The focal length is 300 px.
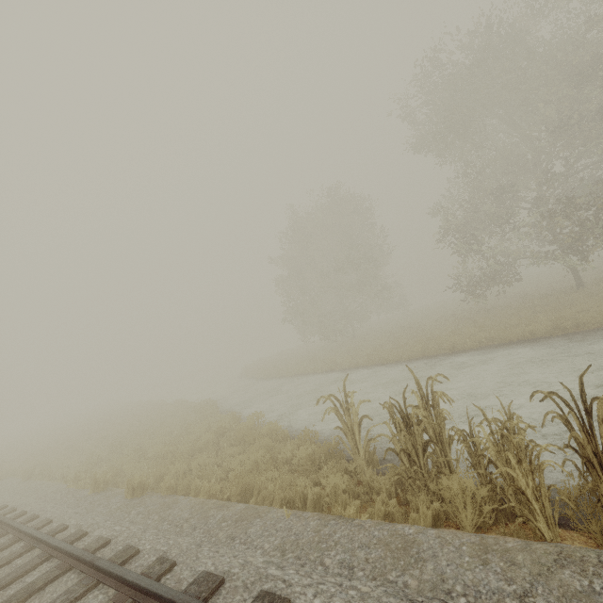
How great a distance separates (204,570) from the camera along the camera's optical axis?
11.9 ft

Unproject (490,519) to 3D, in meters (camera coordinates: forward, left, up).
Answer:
(3.80, -2.38, -2.75)

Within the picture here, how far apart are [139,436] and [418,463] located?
570 inches

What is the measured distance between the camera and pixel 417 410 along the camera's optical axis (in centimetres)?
468

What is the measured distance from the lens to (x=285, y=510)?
4.54 metres

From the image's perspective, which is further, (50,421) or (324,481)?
(50,421)

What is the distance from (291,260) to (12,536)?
26.1 metres

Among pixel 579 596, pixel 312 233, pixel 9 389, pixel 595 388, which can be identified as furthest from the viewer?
pixel 9 389

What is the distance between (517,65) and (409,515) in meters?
21.6

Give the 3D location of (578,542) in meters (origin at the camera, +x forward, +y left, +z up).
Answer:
(3.29, -3.02, -2.63)

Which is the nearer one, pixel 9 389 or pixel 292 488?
pixel 292 488

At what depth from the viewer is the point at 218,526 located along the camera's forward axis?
15.9 ft

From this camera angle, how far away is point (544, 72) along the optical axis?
1558 centimetres

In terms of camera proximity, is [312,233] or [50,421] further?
[50,421]

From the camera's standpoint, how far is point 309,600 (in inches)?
113

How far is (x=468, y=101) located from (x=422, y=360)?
15955 mm

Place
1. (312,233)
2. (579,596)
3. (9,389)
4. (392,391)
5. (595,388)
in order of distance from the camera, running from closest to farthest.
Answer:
(579,596) → (595,388) → (392,391) → (312,233) → (9,389)

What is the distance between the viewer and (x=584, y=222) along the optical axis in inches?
594

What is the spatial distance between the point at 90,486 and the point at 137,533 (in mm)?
4563

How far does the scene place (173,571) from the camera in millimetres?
3889

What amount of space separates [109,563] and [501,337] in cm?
1459

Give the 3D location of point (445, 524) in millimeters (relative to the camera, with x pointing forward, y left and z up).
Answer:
(4129, -1968, -3052)
